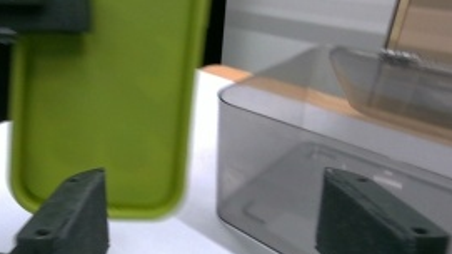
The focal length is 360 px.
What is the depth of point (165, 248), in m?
0.26
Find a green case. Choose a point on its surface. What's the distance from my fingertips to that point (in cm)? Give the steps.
Where the fingertips would meet: at (211, 197), depth ≈ 11.2 cm
Green case: at (100, 92), depth ≈ 15.4 cm
Forward = object depth − fingertip depth = 15.4 − 11.2 = 4.2 cm
Right of the fingertips ≈ -4.4 cm
Down from the fingertips ≈ -4.2 cm
Straight-line distance = √(forward² + right² + down²) = √(4.2² + (-4.4)² + (-4.2)²) = 7.4 cm
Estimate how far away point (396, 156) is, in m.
0.34
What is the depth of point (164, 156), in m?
0.16
